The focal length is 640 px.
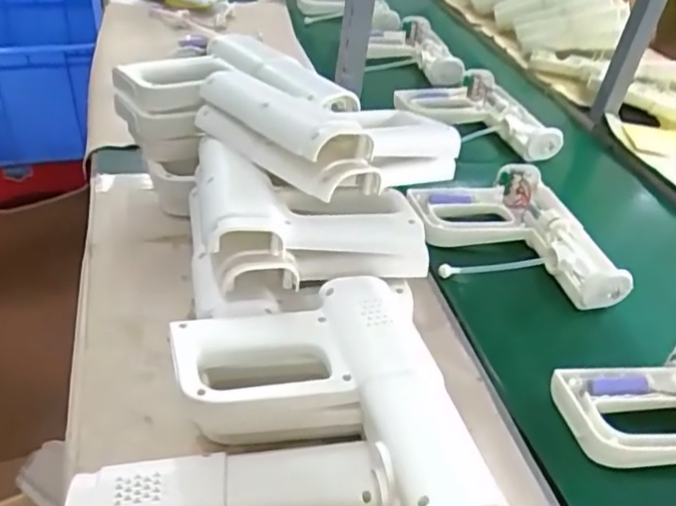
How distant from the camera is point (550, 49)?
117.6 centimetres

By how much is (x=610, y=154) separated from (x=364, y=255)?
2.097 ft

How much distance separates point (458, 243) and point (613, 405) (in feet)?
0.809

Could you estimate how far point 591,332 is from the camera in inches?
26.88

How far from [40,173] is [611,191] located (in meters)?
1.079

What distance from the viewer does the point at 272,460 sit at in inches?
18.04

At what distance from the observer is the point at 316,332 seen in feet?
1.594

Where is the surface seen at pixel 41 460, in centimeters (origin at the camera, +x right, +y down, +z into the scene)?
(-22.8, 16.0, 49.1)

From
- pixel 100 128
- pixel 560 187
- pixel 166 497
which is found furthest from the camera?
pixel 100 128

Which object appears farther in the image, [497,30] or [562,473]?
[497,30]

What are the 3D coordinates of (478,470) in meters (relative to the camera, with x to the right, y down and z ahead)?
(0.086, 0.133, 0.390)

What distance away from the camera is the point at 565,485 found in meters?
0.508

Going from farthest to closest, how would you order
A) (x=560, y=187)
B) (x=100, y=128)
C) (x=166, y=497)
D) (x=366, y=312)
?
(x=100, y=128), (x=560, y=187), (x=366, y=312), (x=166, y=497)

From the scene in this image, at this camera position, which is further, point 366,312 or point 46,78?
point 46,78

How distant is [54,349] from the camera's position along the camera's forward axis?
3.970 feet

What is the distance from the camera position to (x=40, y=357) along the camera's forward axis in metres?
1.209

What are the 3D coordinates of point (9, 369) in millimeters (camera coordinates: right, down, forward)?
(-619, 219, 1202)

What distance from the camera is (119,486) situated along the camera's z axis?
0.416 m

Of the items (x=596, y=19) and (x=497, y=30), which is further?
(x=497, y=30)

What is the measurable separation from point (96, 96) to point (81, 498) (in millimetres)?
950

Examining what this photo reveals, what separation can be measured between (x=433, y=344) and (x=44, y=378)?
0.936 m

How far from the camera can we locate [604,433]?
50.9 centimetres

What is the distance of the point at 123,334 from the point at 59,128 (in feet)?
2.762
